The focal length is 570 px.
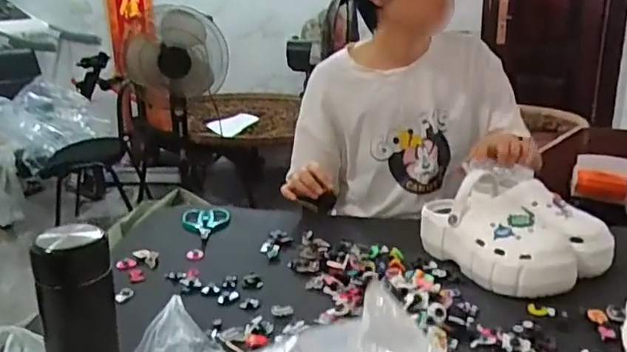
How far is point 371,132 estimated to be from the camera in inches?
47.33

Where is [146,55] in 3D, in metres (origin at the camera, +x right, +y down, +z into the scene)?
(-0.678, -0.488, 2.300)

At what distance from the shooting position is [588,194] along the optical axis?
173.0cm

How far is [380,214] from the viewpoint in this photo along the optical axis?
4.011 feet

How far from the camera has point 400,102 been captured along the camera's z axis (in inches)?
46.60

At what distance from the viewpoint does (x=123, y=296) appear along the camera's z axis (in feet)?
2.52

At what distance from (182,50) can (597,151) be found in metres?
1.59

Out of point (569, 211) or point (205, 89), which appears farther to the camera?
point (205, 89)

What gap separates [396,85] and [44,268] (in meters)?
0.85

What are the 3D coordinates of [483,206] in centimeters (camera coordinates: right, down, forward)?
(25.8, 4.7, 85.7)

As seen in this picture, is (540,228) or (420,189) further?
(420,189)

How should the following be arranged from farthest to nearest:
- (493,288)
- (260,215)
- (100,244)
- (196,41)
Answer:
(196,41) > (260,215) > (493,288) > (100,244)

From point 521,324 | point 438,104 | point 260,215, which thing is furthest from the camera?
point 438,104

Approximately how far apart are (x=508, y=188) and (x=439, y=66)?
372 millimetres

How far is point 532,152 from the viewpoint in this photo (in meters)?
1.14

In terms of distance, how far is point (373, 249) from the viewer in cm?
90.3

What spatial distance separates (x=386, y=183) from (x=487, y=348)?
1.916 feet

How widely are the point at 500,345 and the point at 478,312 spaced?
0.08 meters

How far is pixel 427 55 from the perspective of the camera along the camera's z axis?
1175 mm

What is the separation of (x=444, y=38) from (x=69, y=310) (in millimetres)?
938

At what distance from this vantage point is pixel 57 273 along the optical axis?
47.5 centimetres

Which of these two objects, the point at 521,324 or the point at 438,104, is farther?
the point at 438,104

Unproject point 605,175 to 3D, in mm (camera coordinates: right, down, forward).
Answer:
(882, -1, 1711)
